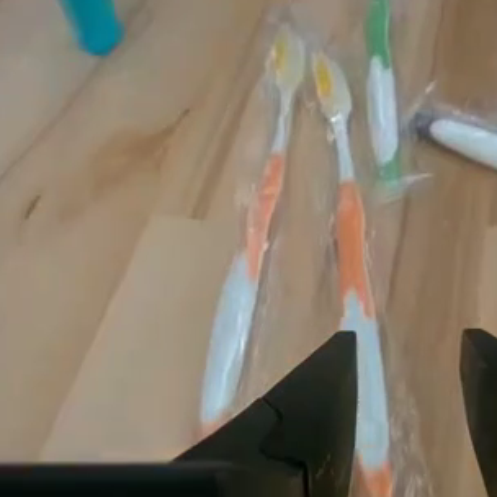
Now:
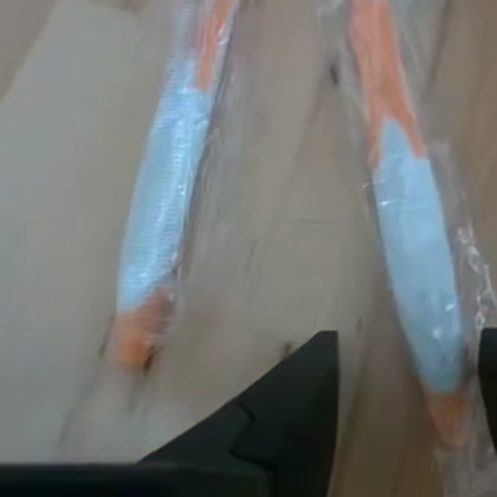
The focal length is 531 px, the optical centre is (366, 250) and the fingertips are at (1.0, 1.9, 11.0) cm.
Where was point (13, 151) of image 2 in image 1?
[128, 321]
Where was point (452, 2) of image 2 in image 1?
[409, 204]
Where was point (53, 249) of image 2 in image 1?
[156, 382]
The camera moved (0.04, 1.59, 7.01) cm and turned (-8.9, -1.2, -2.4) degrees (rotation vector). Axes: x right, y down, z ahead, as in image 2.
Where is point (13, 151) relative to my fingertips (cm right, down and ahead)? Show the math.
Same point in image 1: (128, 321)
Lens distortion: small
Without the rotation = (128, 321) rotated by (8.9, 1.2, 2.4) degrees = (142, 228)
Disparity in x = 142 − 13 = 129 px
Pixels from centre = 142 − 366 = -224 px
Depth = (focal length × move right − pixels from centre × move ahead) / disparity = (531 × 0.04 − (-224) × 7.01) / 129 = (21.24 − (-1570.24)) / 129 = 1591.48 / 129 = 12.3 cm
Right of the camera = (x − centre x) × depth / focal length = (13 − 366) × 12.3 / 531 = -8.2 cm
Down from the camera = (y − centre y) × depth / focal length = (151 − 250) × 12.3 / 531 = -2.3 cm
From the fingertips = (right, down, depth) − fingertips = (-8.2, -2.3, 12.3) − (1.0, 1.9, 11.0) = (-9.2, -4.2, 1.3) cm
Between the fingers? no
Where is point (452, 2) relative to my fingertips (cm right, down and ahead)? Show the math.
Same point in image 1: (409, 204)
Lens distortion: small
Without the rotation = (409, 204) rotated by (8.9, 1.2, 2.4) degrees = (425, 121)
Disparity in y = 121 − 2 = 119 px
Pixels from centre = 121 − 250 = -129 px
Depth = (focal length × move down − pixels from centre × move ahead) / disparity = (531 × 1.59 − (-129) × 7.01) / 119 = (844.29 − (-904.29)) / 119 = 1748.58 / 119 = 14.7 cm
Right of the camera = (x − centre x) × depth / focal length = (452 − 366) × 14.7 / 531 = 2.4 cm
Down from the camera = (y − centre y) × depth / focal length = (2 − 250) × 14.7 / 531 = -6.9 cm
From the fingertips = (right, down, depth) − fingertips = (2.4, -6.9, 14.7) − (1.0, 1.9, 11.0) = (1.4, -8.8, 3.7) cm
Between the fingers? no
